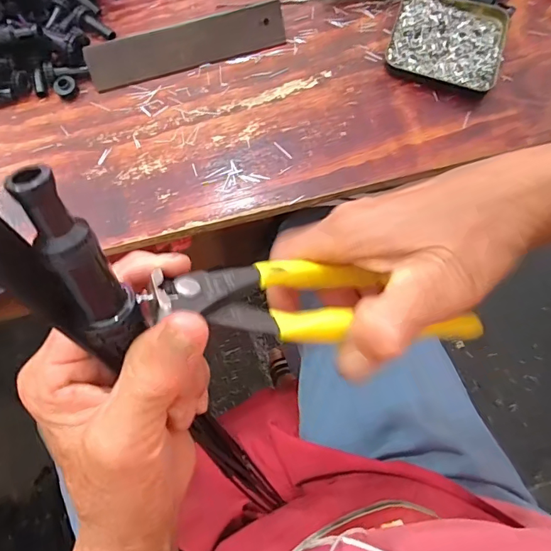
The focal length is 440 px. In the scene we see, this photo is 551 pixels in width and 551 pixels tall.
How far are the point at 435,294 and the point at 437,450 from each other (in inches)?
11.23

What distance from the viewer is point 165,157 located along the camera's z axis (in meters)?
0.363

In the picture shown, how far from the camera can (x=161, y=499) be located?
0.192m

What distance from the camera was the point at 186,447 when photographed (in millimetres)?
222

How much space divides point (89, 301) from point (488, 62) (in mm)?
391

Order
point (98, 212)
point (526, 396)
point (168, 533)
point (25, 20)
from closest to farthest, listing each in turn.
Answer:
point (168, 533), point (98, 212), point (25, 20), point (526, 396)

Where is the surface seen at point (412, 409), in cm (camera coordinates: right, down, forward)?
(12.6, 12.3, 42.1)

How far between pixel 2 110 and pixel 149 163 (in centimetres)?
14.0

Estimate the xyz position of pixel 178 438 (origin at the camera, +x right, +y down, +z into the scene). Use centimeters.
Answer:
(-4.7, 7.9, 21.5)

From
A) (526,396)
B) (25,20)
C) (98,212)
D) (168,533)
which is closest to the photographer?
(168,533)

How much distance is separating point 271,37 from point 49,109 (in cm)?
20.5

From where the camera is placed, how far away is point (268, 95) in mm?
385

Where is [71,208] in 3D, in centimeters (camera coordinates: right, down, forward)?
(-16.2, -5.3, 34.3)

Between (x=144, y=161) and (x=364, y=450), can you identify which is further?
(x=364, y=450)

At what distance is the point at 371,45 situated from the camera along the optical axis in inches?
15.80

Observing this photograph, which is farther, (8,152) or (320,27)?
(320,27)

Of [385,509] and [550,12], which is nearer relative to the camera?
[385,509]

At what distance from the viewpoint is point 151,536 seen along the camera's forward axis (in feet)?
0.656

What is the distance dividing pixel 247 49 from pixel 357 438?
37.9 centimetres

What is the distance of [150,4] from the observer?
412 millimetres

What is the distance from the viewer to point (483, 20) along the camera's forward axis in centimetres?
40.1

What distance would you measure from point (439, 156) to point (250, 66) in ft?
0.595

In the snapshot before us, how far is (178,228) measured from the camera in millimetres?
346
